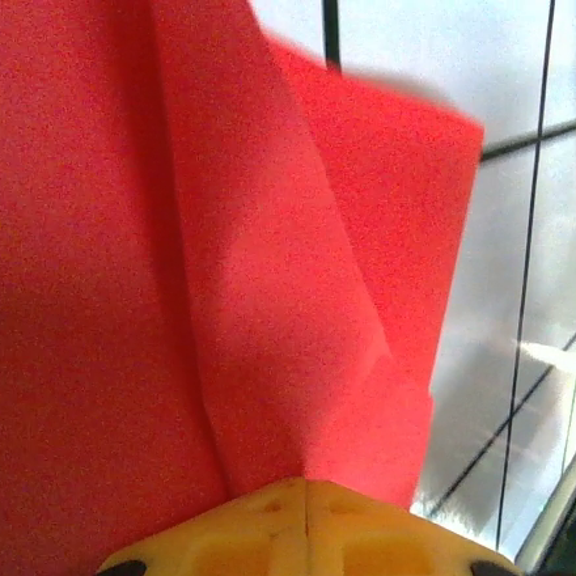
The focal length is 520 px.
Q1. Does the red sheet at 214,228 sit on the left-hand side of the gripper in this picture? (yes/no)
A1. Yes

